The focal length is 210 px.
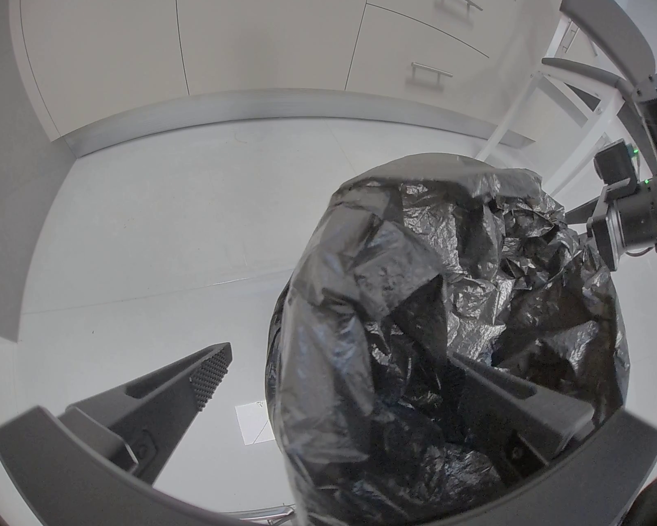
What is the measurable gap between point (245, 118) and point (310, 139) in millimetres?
199

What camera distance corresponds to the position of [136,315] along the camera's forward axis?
237 millimetres

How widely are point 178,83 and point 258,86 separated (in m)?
0.181

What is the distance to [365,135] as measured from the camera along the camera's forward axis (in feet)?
1.772

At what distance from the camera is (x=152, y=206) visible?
318 mm

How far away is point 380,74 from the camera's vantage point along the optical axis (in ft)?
1.355

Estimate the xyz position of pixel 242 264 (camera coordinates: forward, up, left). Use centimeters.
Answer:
(30.9, -0.3, 13.1)

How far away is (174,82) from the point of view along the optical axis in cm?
28.7

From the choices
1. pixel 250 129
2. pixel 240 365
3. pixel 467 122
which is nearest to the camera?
pixel 240 365

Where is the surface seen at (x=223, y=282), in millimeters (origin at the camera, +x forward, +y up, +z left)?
(291, -29, 153)

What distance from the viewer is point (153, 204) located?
0.319 metres

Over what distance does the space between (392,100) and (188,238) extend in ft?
2.100

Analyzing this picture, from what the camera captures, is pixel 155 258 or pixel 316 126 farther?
pixel 316 126

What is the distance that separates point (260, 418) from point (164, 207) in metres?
0.376

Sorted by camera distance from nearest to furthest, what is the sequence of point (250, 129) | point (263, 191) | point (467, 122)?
point (263, 191) → point (250, 129) → point (467, 122)

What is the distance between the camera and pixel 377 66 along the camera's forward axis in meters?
0.393

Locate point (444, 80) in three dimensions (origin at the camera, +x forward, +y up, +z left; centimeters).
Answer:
(44.9, 53.3, -35.0)

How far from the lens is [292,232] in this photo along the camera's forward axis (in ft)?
1.152

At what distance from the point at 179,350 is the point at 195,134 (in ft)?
1.643

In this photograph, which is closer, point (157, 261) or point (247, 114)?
point (157, 261)

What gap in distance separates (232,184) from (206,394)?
389mm

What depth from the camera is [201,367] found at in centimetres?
7.2
